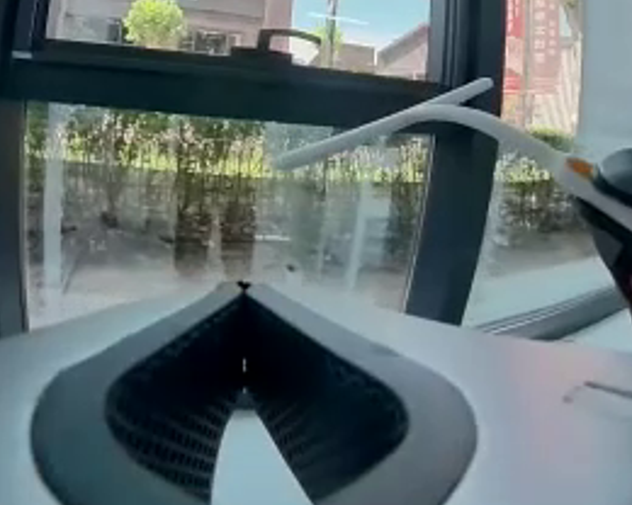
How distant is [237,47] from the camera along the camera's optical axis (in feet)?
1.75

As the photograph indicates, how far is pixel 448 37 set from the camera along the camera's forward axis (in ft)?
2.07

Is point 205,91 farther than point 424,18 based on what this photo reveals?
No

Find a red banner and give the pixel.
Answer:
(528,13)

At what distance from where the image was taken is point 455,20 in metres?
0.61

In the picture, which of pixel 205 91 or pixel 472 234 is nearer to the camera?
pixel 205 91

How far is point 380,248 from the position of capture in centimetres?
82.5

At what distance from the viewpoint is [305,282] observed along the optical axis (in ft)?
2.60

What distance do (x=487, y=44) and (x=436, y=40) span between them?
0.333 feet

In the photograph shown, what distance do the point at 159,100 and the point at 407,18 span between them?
510 millimetres

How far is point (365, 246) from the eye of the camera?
80.9 centimetres

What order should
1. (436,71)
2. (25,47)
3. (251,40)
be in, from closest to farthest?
(25,47)
(251,40)
(436,71)

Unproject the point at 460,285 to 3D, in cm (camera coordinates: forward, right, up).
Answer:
(81.5, 30.4, -7.9)

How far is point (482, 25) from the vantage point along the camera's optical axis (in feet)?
1.98

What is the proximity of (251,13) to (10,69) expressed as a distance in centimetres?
41.1

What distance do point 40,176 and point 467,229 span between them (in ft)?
2.70

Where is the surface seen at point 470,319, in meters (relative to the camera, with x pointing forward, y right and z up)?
(1.009, 0.399, -0.187)

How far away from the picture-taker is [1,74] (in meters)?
0.37
